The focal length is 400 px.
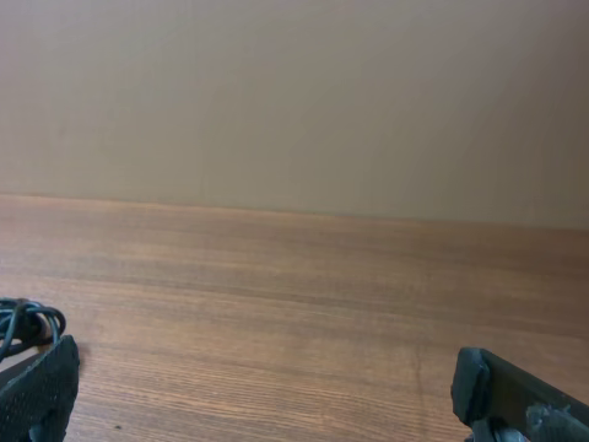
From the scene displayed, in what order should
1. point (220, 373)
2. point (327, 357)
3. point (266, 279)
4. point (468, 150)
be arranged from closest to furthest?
point (220, 373)
point (327, 357)
point (266, 279)
point (468, 150)

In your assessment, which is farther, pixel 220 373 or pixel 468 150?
pixel 468 150

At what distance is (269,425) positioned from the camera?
0.29 meters

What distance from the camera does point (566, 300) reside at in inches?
17.67

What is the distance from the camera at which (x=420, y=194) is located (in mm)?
612

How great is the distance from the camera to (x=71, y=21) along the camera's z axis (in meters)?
0.55

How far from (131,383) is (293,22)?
468 mm

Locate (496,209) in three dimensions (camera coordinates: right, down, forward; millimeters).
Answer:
(301, -18, 611)

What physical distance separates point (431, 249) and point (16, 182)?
0.69 m

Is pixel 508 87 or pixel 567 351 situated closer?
pixel 567 351

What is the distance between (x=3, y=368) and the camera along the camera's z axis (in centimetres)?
32.4

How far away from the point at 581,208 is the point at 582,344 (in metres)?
0.29

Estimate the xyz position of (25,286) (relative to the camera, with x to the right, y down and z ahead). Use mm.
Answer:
(-304, 74, 431)

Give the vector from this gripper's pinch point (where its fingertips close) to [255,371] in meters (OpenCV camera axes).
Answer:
(-0.028, 0.093, 0.242)

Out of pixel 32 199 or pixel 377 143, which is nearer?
pixel 377 143

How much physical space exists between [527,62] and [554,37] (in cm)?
3.8

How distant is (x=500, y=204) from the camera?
0.61 meters

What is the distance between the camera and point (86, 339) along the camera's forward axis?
36.1 cm

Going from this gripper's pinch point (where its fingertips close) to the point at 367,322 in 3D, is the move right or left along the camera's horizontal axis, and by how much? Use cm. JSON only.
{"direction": "right", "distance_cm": 7.8}

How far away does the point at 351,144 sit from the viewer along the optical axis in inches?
23.20

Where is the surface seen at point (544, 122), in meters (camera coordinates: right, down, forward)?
(0.337, -0.134, 0.553)

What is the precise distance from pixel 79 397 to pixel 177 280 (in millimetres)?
170

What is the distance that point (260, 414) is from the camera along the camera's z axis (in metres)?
0.30

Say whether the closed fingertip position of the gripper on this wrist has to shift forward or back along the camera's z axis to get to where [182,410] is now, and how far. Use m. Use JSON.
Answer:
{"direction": "forward", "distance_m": 0.203}

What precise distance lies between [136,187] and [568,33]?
645 millimetres

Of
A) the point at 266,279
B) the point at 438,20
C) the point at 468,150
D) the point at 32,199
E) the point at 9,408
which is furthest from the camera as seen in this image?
the point at 32,199

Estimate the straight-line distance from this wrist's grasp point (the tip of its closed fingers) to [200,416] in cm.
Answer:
23.8
